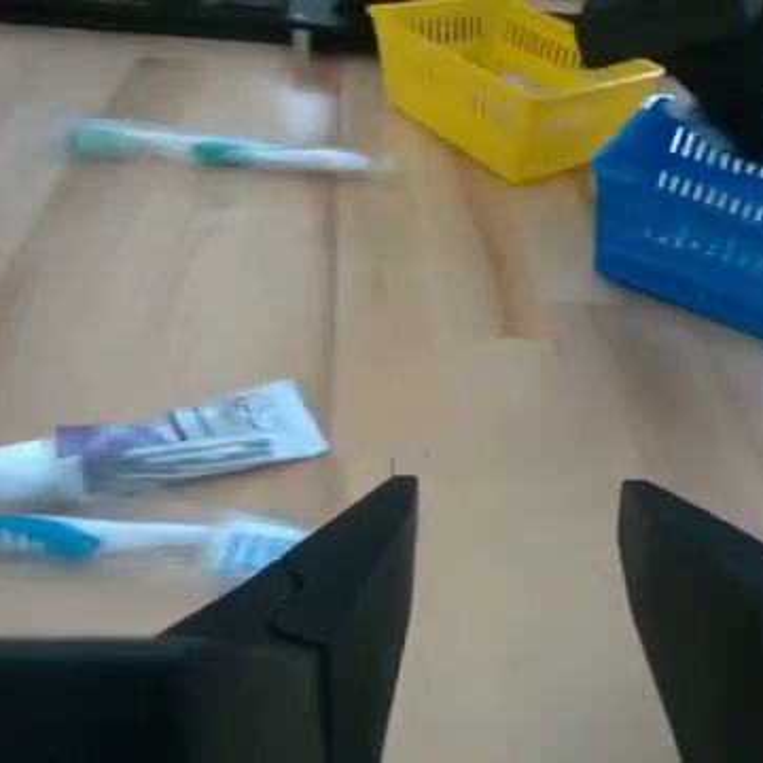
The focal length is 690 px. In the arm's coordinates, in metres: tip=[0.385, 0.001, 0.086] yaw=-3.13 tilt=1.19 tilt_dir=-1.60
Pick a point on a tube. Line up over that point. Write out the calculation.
Tube: at (157, 450)
Going straight down, the gripper lands at: (465, 740)
Error right in the picture: about -0.097 m
Error up in the picture: about 0.072 m
Picture right, in the arm's axes = (cos(yaw), sin(yaw)) = (cos(-3.13), sin(-3.13)) = (-1.000, -0.012)
Picture up, in the arm's axes = (-sin(yaw), cos(yaw)) = (0.012, -1.000)
Move = error right * picture right + error up * picture up = -0.097 * (-1.000, -0.012) + 0.072 * (0.012, -1.000) = (0.098, -0.071) m
New position = tip + move = (0.385, 0.001) + (0.098, -0.071) = (0.483, -0.070) m
Distance to move = sqrt(0.098^2 + (-0.071)^2) = 0.121 m
Lined up before moving (within 0.02 m)? 0.121 >= 0.02, so no
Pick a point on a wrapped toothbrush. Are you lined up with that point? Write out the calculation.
Wrapped toothbrush: at (28, 537)
Going straight down, the gripper lands at: (465, 740)
Error right in the picture: about -0.125 m
Error up in the picture: about 0.044 m
Picture right, in the arm's axes = (cos(yaw), sin(yaw)) = (cos(-3.13), sin(-3.13)) = (-1.000, -0.012)
Picture up, in the arm's axes = (-sin(yaw), cos(yaw)) = (0.012, -1.000)
Move = error right * picture right + error up * picture up = -0.125 * (-1.000, -0.012) + 0.044 * (0.012, -1.000) = (0.126, -0.042) m
New position = tip + move = (0.385, 0.001) + (0.126, -0.042) = (0.511, -0.041) m
Distance to move = sqrt(0.126^2 + (-0.042)^2) = 0.133 m
Lined up (within 0.02 m)? 0.133 >= 0.02, so no
